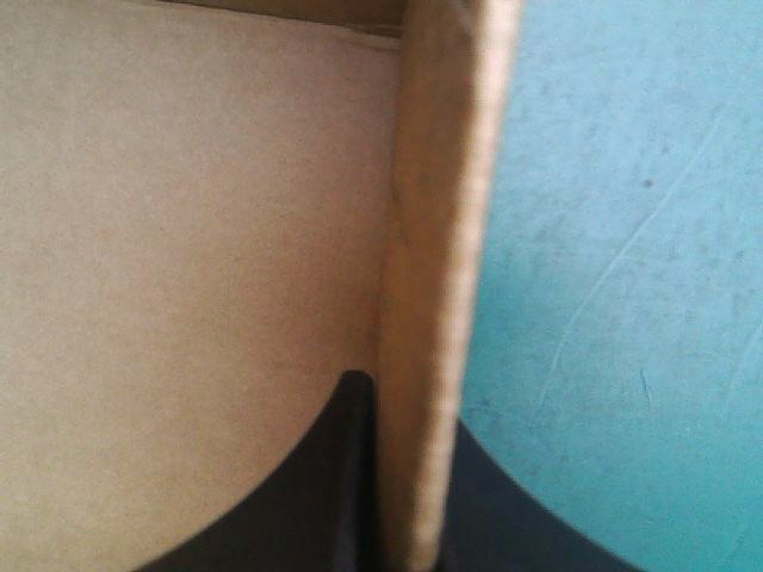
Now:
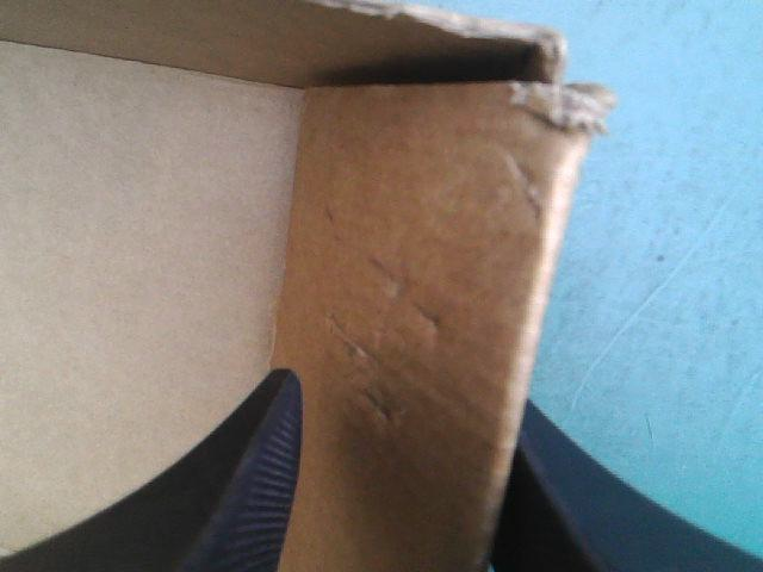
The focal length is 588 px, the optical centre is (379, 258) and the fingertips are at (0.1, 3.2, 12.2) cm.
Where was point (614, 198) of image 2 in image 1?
[588, 115]
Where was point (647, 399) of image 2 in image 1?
[641, 353]
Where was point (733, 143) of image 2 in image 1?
[728, 38]
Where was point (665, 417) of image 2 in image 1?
[663, 372]
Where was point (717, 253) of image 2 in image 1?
[714, 173]
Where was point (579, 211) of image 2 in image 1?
[549, 133]
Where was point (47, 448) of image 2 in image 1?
out of view
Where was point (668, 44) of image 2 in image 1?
out of view
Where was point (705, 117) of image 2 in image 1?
[692, 7]
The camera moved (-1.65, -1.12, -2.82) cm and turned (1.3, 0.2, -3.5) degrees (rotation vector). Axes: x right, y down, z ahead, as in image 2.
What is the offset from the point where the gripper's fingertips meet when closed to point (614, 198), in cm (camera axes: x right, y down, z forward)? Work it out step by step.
Match in image 1: (588, 115)
Lens distortion: small
With the camera's turn undone = (588, 115) rotated by (-1.3, -0.2, 3.5) degrees = (593, 142)
Parallax in y = 142 - 198 = -56 px
Pixels from centre = 142 - 258 = -116 px
Depth = (focal length × move down - pixels from centre × move ahead) / parallax = (588 × (-1.12) - (-116) × (-2.82)) / (-56) = (-658.56 - 327.12) / (-56) = -985.68 / (-56) = 17.6 cm
Right of the camera = (x - centre x) × depth / focal length = (614 - 379) × 17.6 / 588 = 7.0 cm
Down from the camera = (y - centre y) × depth / focal length = (198 - 258) × 17.6 / 588 = -1.8 cm
From the fingertips = (right, down, depth) - fingertips = (7.0, -1.8, 17.6) - (0.1, 3.2, 12.2) = (6.9, -5.0, 5.4) cm
Would the fingertips close on that exact spot? no
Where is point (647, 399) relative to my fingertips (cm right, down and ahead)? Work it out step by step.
Match in image 1: (641, 353)
Lens distortion: small
With the camera's turn undone = (641, 353) rotated by (-1.3, -0.2, 3.5) degrees = (633, 382)
Parallax in y = 382 - 399 = -17 px
Pixels from centre = 382 - 258 = 124 px
Depth = (focal length × move down - pixels from centre × move ahead) / parallax = (588 × (-1.12) - 124 × (-2.82)) / (-17) = (-658.56 - (-349.68)) / (-17) = -308.88 / (-17) = 18.2 cm
Right of the camera = (x - centre x) × depth / focal length = (647 - 379) × 18.2 / 588 = 8.3 cm
Down from the camera = (y - centre y) × depth / focal length = (399 - 258) × 18.2 / 588 = 4.4 cm
From the fingertips = (right, down, depth) - fingertips = (8.3, 4.4, 18.2) - (0.1, 3.2, 12.2) = (8.2, 1.2, 6.0) cm
Would the fingertips close on that exact spot? no
